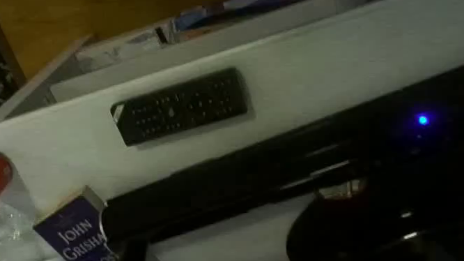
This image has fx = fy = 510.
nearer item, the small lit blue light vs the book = the small lit blue light
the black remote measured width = 59 mm
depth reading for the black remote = 611 mm
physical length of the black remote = 166 mm
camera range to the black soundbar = 607 mm
